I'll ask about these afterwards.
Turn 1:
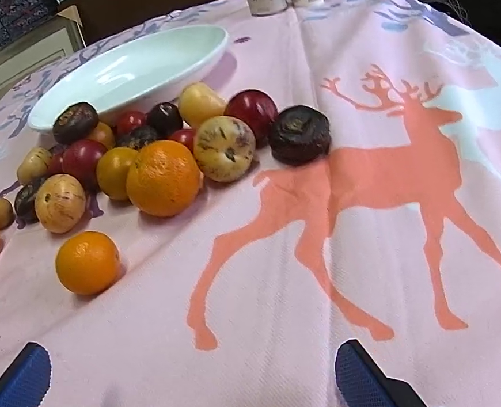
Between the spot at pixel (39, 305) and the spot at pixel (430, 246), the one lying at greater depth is the spot at pixel (39, 305).
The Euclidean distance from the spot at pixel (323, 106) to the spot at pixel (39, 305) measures 9.7 inches.
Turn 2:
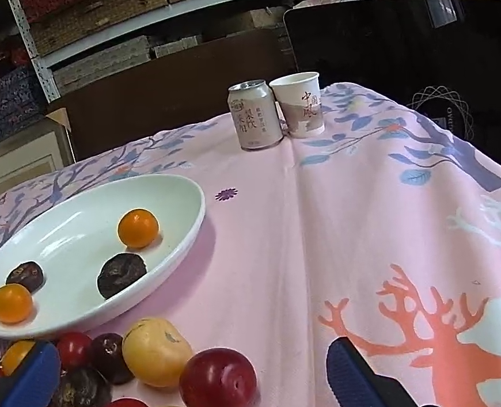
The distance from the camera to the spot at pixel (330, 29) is 40.9 inches.
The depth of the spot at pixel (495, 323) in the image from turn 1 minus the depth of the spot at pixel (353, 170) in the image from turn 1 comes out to -3.6 inches.
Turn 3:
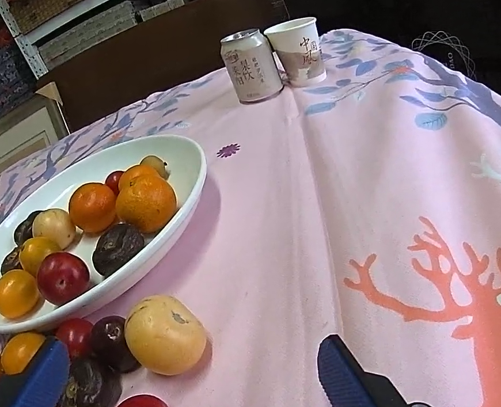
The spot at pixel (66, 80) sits 44.0 inches from the camera.
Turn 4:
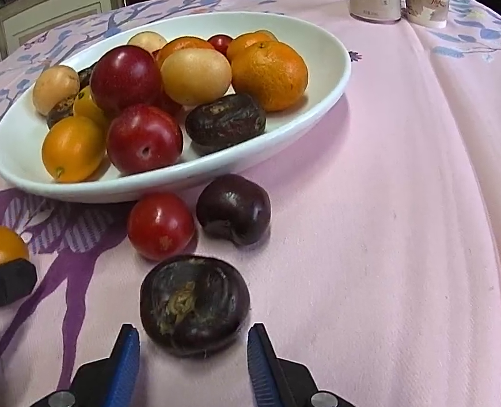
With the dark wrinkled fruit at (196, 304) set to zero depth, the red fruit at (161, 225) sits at 1.1 inches.
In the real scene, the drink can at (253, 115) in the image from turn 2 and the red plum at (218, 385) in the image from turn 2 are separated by 15.2 inches, point to point.
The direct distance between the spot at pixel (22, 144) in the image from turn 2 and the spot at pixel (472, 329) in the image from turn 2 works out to 58.2 inches.
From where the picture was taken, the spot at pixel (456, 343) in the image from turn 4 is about 4.4 inches away.
